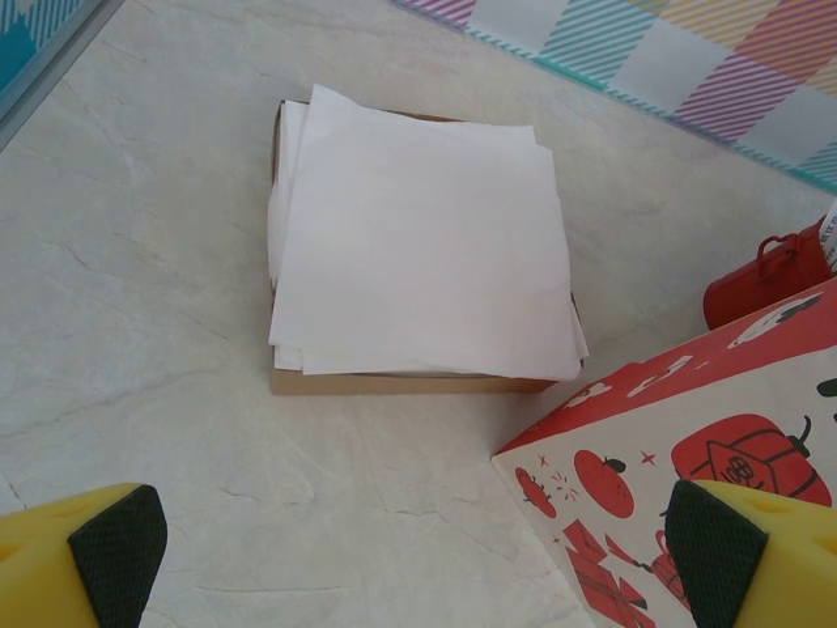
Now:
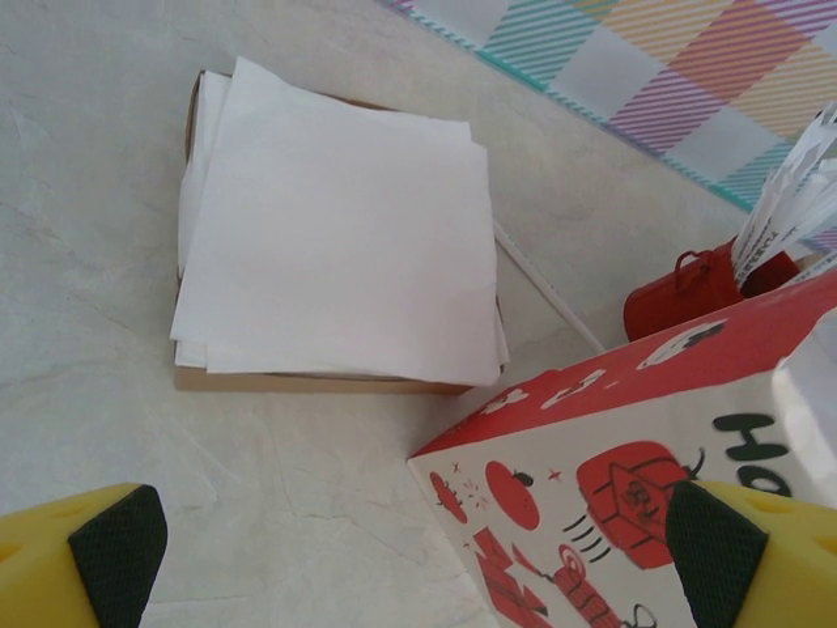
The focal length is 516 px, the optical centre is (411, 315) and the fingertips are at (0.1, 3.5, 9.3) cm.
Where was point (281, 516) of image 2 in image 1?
[374, 512]
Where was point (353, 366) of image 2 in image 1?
[437, 365]
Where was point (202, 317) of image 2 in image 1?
[296, 323]
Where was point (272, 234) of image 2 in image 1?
[354, 244]
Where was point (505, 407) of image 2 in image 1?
[588, 400]
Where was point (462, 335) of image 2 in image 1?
[540, 332]
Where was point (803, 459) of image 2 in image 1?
out of view
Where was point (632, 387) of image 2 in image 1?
[725, 364]
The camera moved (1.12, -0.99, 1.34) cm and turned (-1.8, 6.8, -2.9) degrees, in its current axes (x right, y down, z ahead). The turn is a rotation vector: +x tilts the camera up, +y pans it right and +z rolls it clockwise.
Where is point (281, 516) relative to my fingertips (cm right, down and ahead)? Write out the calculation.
Match in image 1: (374, 512)
Lens distortion: small
With the camera's turn undone = (374, 512) rotated by (1.8, -6.8, 2.9) degrees = (303, 493)
Disparity in y = 493 - 516 = -23 px
Pixels from centre = 493 - 315 = 178 px
Depth = (focal length × move down - pixels from centre × move ahead) / disparity = (516 × (-0.99) - 178 × 1.34) / (-23) = (-510.84 - 238.52) / (-23) = -749.36 / (-23) = 32.6 cm
Right of the camera = (x - centre x) × depth / focal length = (281 - 411) × 32.6 / 516 = -8.2 cm
Down from the camera = (y - centre y) × depth / focal length = (516 - 315) × 32.6 / 516 = 12.7 cm
From the fingertips = (right, down, depth) - fingertips = (-8.2, 12.7, 32.6) - (0.1, 3.5, 9.3) = (-8.3, 9.2, 23.3) cm
Between the fingers? no
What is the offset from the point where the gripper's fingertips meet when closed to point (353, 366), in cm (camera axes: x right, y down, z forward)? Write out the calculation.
Match in image 1: (437, 365)
Lens distortion: small
With the camera's turn undone = (437, 365) rotated by (1.8, -6.8, 2.9) degrees = (374, 348)
Disparity in x = 374 - 353 = 21 px
Pixels from centre = 374 - 411 = -37 px
Depth = (focal length × move right - pixels from centre × move ahead) / disparity = (516 × 1.12 - (-37) × 1.34) / 21 = (577.92 - (-49.58)) / 21 = 627.5 / 21 = 29.9 cm
Right of the camera = (x - centre x) × depth / focal length = (353 - 411) × 29.9 / 516 = -3.4 cm
Down from the camera = (y - centre y) × depth / focal length = (366 - 315) × 29.9 / 516 = 3.0 cm
From the fingertips = (right, down, depth) - fingertips = (-3.4, 3.0, 29.9) - (0.1, 3.5, 9.3) = (-3.5, -0.5, 20.6) cm
Between the fingers? no
